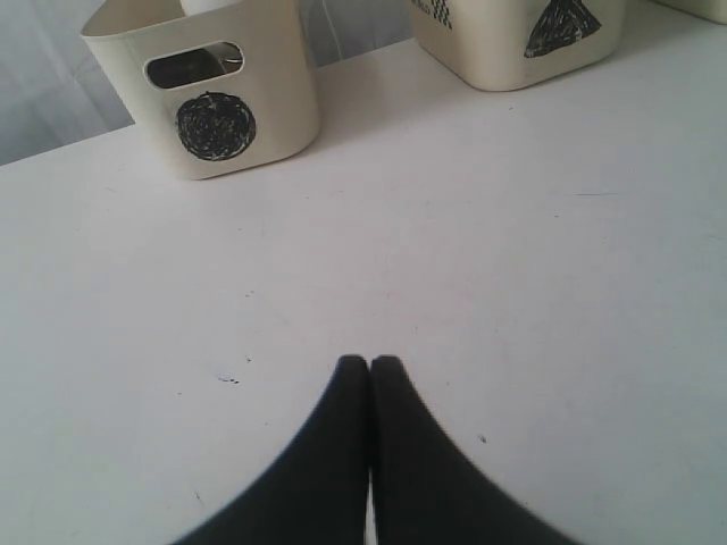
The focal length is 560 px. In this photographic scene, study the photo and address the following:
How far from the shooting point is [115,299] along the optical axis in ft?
1.328

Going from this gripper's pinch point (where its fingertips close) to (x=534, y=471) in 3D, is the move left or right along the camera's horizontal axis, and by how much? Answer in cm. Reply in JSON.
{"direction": "right", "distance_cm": 7.0}

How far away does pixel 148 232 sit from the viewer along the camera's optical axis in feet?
1.545

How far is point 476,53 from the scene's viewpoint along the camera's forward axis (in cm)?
50.4

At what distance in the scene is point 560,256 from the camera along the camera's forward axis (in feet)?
1.102

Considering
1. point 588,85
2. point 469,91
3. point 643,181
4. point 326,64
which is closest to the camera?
point 643,181

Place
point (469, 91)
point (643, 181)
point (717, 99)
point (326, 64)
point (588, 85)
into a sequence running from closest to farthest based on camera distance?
point (643, 181)
point (717, 99)
point (588, 85)
point (469, 91)
point (326, 64)

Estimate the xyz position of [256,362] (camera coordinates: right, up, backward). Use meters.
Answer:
(-0.060, -0.066, -0.321)

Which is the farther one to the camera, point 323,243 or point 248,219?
point 248,219

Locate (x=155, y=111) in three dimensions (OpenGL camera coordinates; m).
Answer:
(-0.169, 0.111, -0.462)

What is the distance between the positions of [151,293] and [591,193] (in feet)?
1.025

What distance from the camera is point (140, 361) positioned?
34.4 cm

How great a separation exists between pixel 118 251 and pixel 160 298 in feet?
0.299

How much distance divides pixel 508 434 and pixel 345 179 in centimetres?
27.0

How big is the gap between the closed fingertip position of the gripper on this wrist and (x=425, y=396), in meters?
0.164

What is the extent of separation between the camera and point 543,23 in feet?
1.548

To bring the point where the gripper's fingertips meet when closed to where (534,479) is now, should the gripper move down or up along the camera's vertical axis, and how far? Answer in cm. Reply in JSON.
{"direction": "down", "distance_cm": 6.4}

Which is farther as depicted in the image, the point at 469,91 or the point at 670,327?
the point at 469,91

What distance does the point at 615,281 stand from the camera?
31.1 centimetres

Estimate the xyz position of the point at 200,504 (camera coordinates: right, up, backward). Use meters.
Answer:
(-0.073, -0.117, -0.257)

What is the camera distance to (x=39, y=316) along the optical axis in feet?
1.341

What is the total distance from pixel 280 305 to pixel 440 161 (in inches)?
7.37

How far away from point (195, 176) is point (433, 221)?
24.4 cm

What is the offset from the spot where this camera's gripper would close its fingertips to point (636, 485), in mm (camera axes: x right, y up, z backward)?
(106, -61, -102)

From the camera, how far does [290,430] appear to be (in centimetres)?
27.8

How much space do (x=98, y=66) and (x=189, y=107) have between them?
30.6 cm

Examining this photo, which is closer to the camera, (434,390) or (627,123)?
(434,390)
